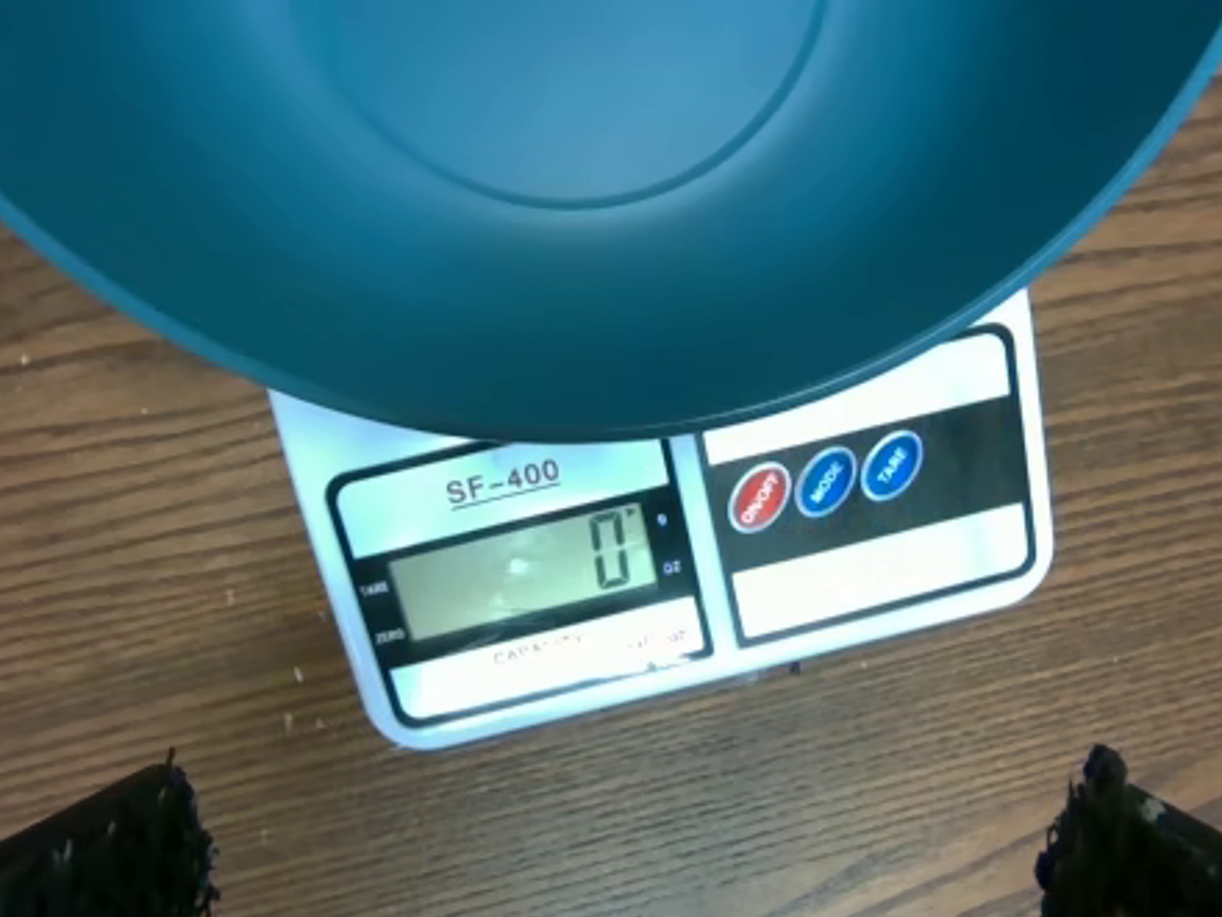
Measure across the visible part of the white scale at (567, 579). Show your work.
Actual span ≈ 15.2 cm
Opposite edges: (324, 576), (1045, 477)
Apparent span = √((1045 − 324)² + (576 − 477)²) = 728 px
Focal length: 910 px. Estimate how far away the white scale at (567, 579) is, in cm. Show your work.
Depth = focal length × actual span ÷ apparent span = 910 × 15.2 ÷ 728 = 19.0 cm
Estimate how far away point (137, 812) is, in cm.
8.4
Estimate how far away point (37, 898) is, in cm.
7.1
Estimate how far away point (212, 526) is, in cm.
19.6
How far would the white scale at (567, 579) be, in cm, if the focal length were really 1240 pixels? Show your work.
Depth = focal length × actual span ÷ apparent span = 1240 × 15.2 ÷ 728 = 25.9 cm
